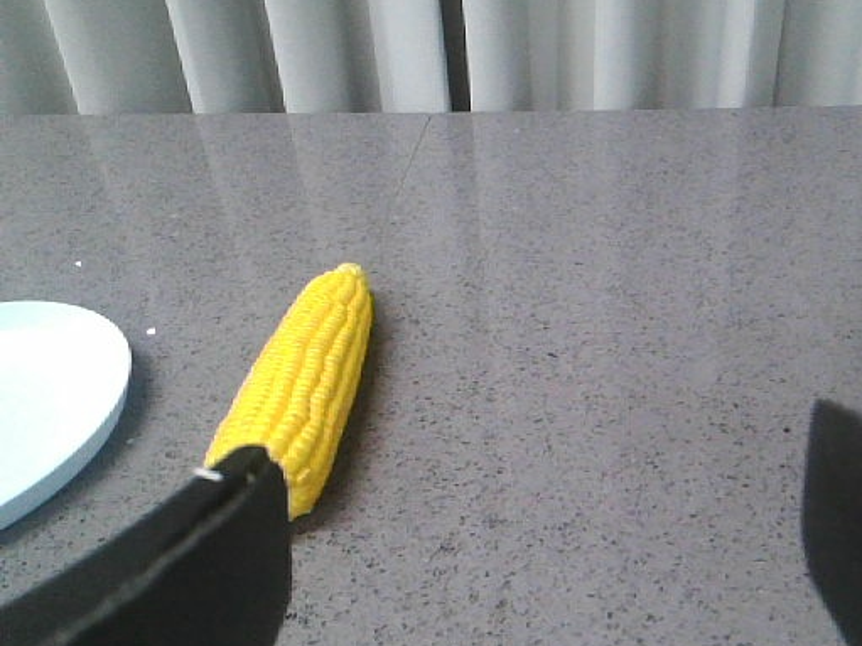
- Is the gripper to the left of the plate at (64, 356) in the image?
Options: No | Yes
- No
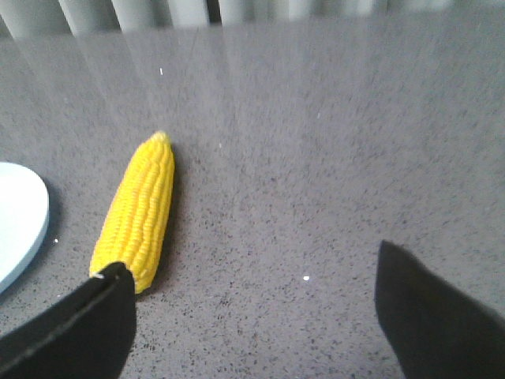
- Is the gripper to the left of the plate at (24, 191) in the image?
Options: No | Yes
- No
